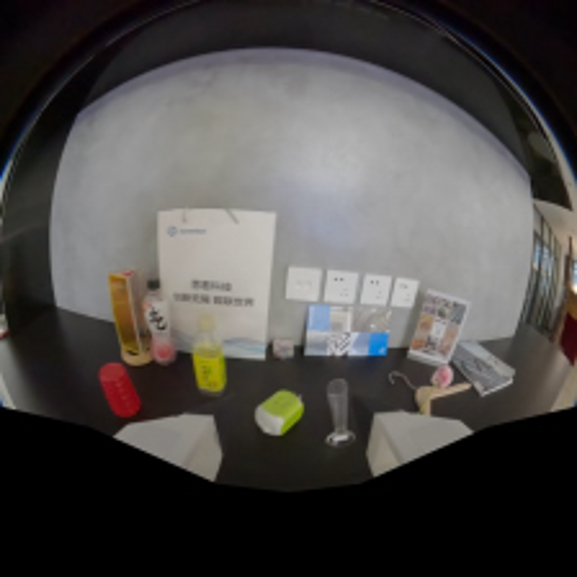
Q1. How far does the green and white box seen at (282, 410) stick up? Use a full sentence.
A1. The green and white box seen at (282, 410) rises 5.4 centimeters from the work surface.

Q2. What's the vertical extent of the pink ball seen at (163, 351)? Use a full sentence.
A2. In this pose, the height of the pink ball seen at (163, 351) is 5.8 centimeters.

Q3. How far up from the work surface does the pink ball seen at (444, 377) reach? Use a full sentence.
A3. In this pose, the height of the pink ball seen at (444, 377) is 5.2 centimeters.

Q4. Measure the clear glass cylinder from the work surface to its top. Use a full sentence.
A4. The clear glass cylinder rises 3.5 centimeters from the work surface.

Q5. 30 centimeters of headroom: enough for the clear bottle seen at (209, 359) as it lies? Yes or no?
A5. yes

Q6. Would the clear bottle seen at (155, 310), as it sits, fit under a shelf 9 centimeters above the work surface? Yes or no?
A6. no

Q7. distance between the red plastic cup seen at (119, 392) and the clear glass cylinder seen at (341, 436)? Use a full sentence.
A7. distance from the red plastic cup seen at (119, 392) to the clear glass cylinder seen at (341, 436) is roughly 38.4 centimeters

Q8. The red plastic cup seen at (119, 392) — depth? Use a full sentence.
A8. Looking through the camera, the red plastic cup seen at (119, 392) is about 27.3 centimeters away.

